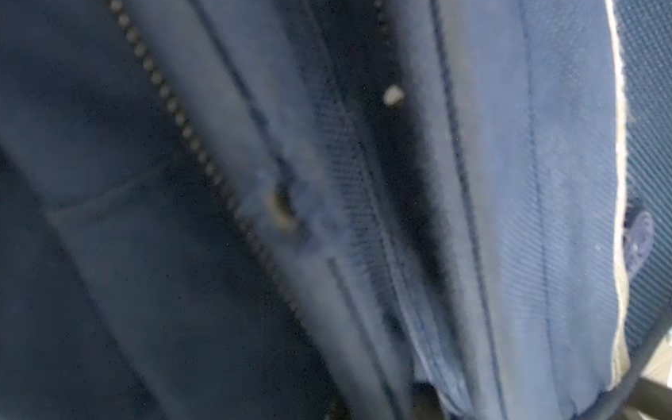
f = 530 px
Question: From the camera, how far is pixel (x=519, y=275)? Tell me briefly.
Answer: Around 84 mm.

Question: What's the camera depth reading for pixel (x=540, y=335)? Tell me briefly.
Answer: Roughly 100 mm from the viewpoint.

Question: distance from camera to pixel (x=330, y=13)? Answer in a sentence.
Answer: The camera is 59 mm from pixel (x=330, y=13).

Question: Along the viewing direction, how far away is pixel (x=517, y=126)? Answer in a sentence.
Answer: It's roughly 69 mm from the lens.

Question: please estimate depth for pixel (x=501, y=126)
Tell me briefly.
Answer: 67 mm or so.

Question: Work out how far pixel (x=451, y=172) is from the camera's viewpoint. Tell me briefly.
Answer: 66 mm from the camera.

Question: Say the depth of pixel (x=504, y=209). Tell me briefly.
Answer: About 73 mm from the camera.

